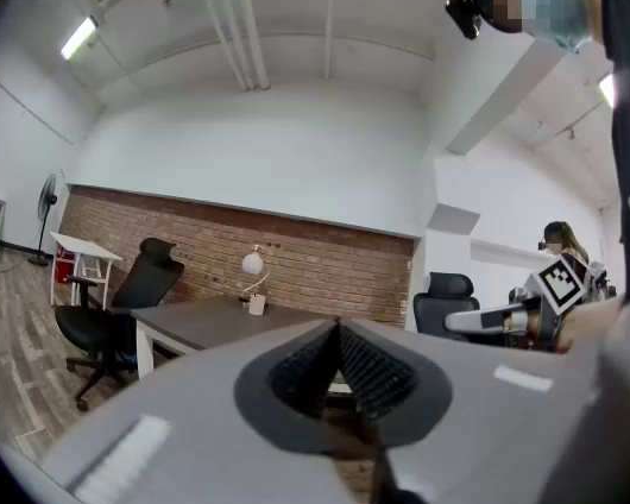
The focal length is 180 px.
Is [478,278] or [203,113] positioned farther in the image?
[203,113]

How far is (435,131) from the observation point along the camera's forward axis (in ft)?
3.81

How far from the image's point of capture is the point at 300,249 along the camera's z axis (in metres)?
1.35

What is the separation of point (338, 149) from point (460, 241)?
1224mm

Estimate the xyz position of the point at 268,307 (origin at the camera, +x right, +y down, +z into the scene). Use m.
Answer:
(-0.323, 0.382, 1.207)

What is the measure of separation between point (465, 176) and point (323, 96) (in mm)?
1497

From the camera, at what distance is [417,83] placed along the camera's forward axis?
49.76 inches

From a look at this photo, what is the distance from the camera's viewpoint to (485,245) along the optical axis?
1.17 metres

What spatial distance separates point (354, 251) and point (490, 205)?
4.444 feet

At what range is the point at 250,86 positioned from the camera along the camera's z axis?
1378mm

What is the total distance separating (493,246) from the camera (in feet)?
3.78

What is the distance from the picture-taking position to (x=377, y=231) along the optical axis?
1.25 m

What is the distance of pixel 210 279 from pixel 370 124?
1915 millimetres

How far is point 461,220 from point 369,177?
777 mm

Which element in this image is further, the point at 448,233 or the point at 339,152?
the point at 339,152

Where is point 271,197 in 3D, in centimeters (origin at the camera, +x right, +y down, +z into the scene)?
(-32.4, -39.4, 126.6)

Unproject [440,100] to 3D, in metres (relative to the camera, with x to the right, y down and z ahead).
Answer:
(1.100, -1.334, 1.027)

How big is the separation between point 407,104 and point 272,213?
1806 mm

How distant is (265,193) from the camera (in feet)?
4.18

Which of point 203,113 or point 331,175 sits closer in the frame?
point 331,175

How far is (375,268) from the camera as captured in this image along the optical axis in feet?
4.30
